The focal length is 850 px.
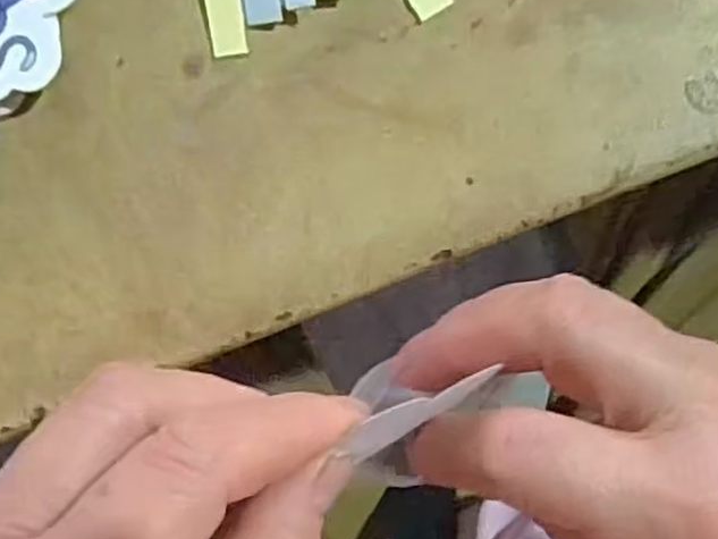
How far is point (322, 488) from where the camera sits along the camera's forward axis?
184 millimetres

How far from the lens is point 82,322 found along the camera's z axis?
255 millimetres

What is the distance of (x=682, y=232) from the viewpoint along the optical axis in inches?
20.10

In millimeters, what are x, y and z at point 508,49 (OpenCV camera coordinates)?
(46, -66, 262)

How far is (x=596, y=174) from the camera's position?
0.849ft

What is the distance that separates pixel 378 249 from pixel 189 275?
0.057 m

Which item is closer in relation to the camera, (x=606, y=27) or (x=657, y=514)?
(x=657, y=514)

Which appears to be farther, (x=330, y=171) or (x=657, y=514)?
(x=330, y=171)

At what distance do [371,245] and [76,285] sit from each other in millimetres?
88

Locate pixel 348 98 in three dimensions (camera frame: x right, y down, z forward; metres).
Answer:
(-0.002, -0.050, 0.260)

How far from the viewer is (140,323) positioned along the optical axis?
0.255 metres

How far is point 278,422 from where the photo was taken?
16.8cm

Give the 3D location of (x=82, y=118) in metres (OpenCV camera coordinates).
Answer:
(-0.081, -0.043, 0.263)

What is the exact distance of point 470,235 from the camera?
25.8cm

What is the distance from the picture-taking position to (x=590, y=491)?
175 mm

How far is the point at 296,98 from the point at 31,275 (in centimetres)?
9.4

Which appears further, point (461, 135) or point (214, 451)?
point (461, 135)

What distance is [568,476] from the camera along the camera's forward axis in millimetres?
176

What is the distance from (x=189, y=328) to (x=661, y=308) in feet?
1.101

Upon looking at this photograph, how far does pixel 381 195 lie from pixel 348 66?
0.129 ft

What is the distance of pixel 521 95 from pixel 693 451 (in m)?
0.127
